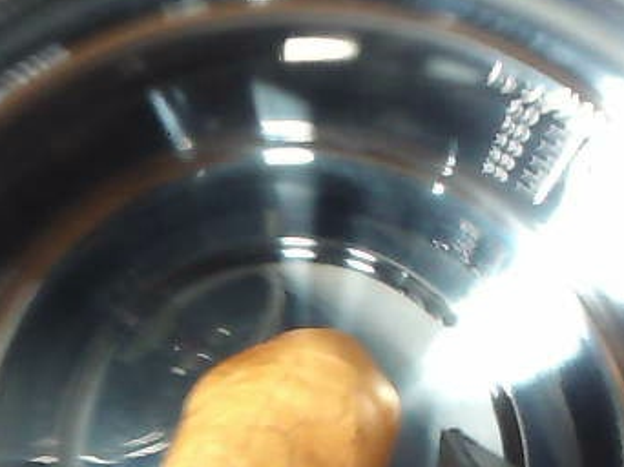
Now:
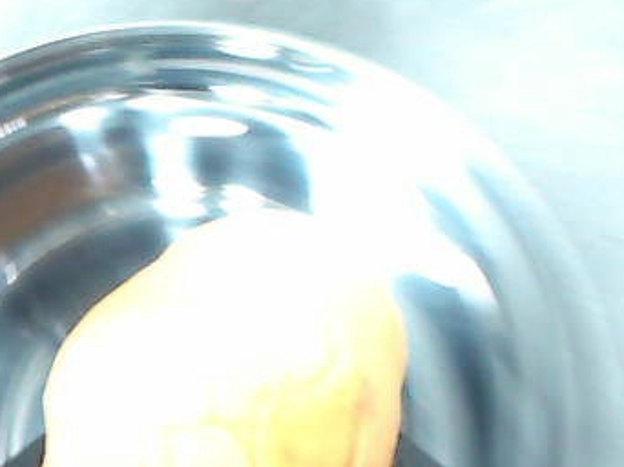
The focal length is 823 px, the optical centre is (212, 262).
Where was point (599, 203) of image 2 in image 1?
out of view
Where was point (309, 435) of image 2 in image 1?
moved
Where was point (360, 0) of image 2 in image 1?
out of view
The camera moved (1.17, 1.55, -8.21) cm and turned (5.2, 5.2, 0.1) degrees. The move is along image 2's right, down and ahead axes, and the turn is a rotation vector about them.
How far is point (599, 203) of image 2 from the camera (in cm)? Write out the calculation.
Match in image 1: out of view, so can't triangulate
Estimated depth: about 38.8 cm
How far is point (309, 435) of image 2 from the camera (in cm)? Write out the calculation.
Match in image 1: it moved, so can't triangulate
Estimated depth: about 9.0 cm
